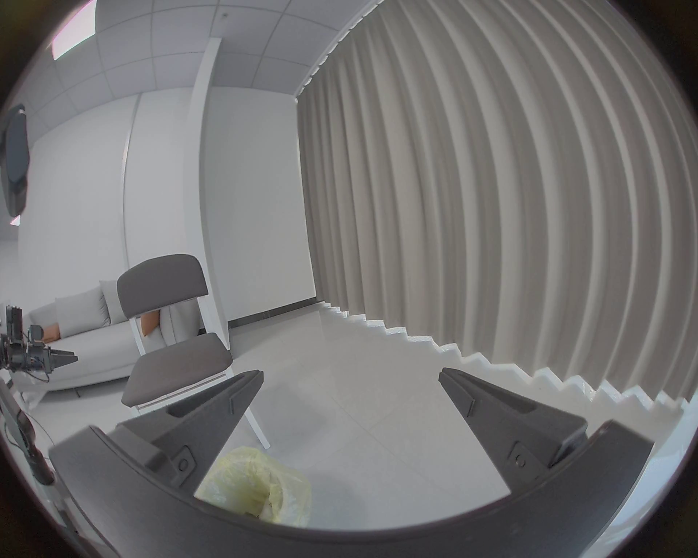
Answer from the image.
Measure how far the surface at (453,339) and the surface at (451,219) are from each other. 28.7 in
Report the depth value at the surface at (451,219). 36.2 in
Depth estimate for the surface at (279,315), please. 83.5 in
